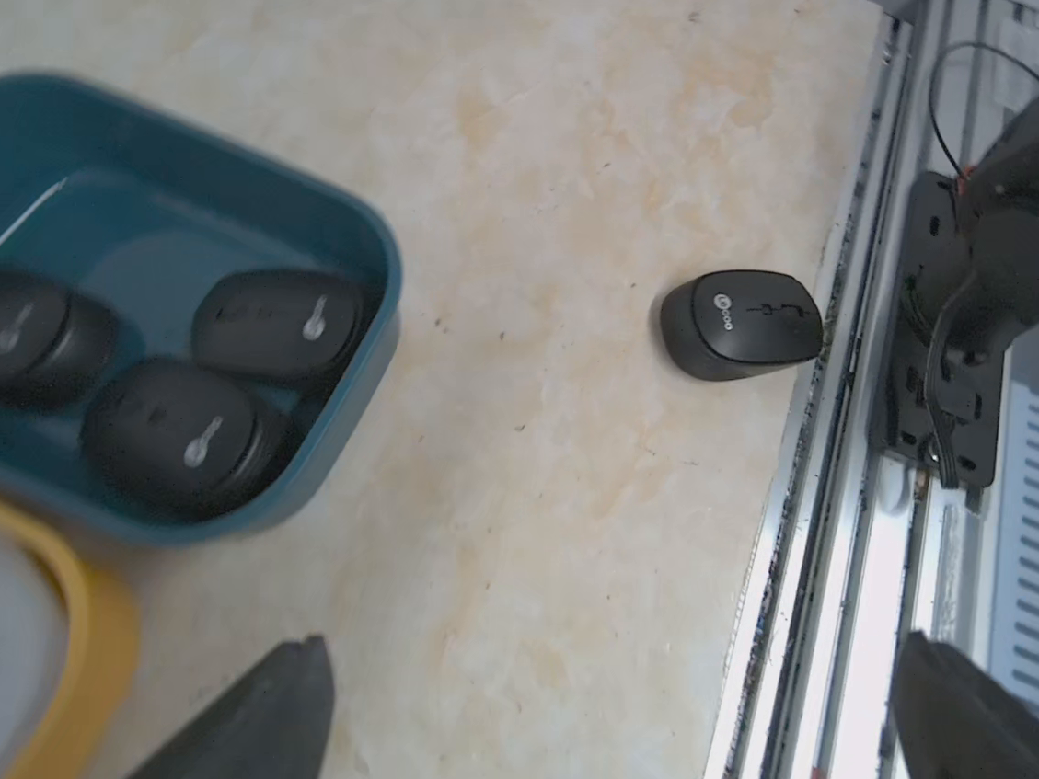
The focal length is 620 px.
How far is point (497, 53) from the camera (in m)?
0.432
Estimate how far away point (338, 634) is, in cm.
27.9
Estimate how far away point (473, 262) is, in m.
0.365
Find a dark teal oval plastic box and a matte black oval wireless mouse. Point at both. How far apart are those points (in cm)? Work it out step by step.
Dark teal oval plastic box: at (36, 174), depth ≈ 34.1 cm
Matte black oval wireless mouse: at (183, 439), depth ≈ 27.2 cm
Gap across the image ≈ 17.7 cm
Depth gap = 34.1 − 27.2 = 6.9 cm
Straight-line distance = √(gap across the image² + depth gap²) = √(17.7² + 6.9²) = 19.0 cm
